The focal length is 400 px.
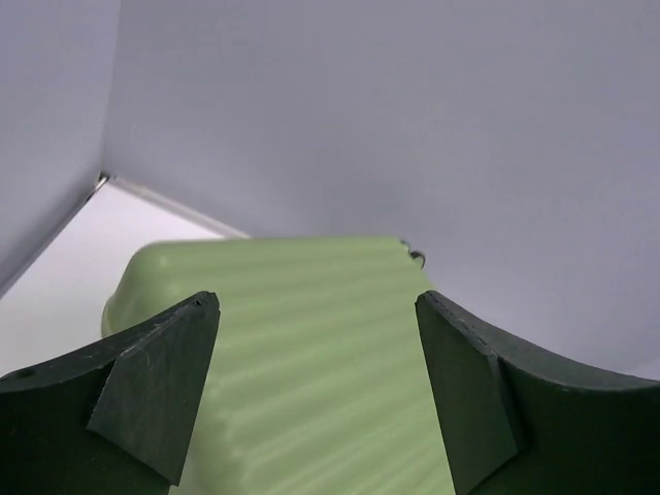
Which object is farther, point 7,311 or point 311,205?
point 311,205

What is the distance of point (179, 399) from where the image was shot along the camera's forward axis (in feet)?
0.364

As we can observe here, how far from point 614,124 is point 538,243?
22.5 cm

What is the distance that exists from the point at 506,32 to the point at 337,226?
1.240 ft

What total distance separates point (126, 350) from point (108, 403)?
0.014 metres

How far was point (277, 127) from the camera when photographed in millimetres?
587

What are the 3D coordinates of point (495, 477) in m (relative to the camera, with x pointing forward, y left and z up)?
(0.083, -0.034, -0.047)

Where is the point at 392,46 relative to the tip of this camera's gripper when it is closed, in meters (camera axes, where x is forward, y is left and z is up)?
(0.341, -0.079, 0.269)

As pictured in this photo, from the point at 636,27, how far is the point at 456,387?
538 millimetres

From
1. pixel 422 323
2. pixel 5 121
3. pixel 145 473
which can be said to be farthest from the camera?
pixel 5 121

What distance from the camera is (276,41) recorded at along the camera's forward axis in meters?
0.503

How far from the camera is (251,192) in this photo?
2.230 feet

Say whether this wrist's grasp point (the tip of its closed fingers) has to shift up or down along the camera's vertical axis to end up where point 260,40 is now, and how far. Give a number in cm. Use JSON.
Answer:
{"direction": "up", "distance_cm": 28.4}

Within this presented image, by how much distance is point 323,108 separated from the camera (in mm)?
560

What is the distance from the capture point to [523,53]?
0.476 metres

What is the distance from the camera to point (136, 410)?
0.283ft

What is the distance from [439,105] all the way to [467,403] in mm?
510

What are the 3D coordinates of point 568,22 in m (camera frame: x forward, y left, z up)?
(0.448, -0.265, 0.260)

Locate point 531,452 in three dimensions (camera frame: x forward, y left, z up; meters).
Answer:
(0.068, -0.034, -0.034)

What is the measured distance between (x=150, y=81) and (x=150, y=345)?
0.576 m

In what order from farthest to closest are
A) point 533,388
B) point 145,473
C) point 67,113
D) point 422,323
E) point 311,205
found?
1. point 311,205
2. point 67,113
3. point 422,323
4. point 145,473
5. point 533,388

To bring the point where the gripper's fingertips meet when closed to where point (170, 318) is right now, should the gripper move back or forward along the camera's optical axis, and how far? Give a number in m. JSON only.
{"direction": "back", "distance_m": 0.039}

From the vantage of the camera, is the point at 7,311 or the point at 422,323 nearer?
the point at 422,323

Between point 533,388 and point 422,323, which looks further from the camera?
point 422,323

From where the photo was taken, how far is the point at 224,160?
63.9 centimetres

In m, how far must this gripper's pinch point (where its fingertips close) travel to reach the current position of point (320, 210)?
0.549

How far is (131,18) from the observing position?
502 mm
